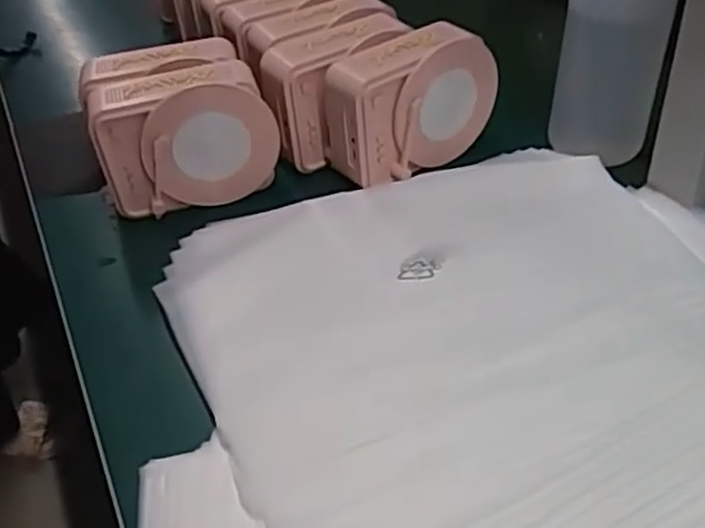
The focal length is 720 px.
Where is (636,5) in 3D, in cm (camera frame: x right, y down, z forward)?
(19.6, -17.9, 50.0)

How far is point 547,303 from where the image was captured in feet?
1.434

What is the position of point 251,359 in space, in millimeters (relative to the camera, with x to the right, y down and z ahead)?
(-60, 57, 432)

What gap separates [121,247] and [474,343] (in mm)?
288

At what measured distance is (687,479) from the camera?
0.313 m

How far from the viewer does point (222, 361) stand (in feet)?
1.422

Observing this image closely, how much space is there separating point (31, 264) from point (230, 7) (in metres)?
0.881

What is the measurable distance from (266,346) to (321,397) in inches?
2.12

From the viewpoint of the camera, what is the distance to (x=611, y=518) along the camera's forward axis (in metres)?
0.306

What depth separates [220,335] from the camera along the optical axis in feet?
1.481

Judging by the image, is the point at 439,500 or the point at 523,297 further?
the point at 523,297

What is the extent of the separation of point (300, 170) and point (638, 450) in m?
0.355

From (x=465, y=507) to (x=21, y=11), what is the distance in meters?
1.446

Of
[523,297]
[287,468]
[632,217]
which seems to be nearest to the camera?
[287,468]

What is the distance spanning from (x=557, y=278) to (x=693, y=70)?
156 mm

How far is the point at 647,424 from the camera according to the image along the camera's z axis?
34.9 centimetres

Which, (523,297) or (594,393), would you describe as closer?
(594,393)

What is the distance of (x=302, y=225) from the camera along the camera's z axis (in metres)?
0.541

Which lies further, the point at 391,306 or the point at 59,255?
the point at 59,255

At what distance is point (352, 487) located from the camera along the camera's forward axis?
0.351m

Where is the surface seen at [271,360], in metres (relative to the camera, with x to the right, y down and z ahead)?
(-0.048, 0.057, 0.430)

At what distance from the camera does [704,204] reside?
0.498 m

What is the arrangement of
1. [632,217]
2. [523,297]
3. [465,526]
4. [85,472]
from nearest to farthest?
1. [465,526]
2. [523,297]
3. [632,217]
4. [85,472]
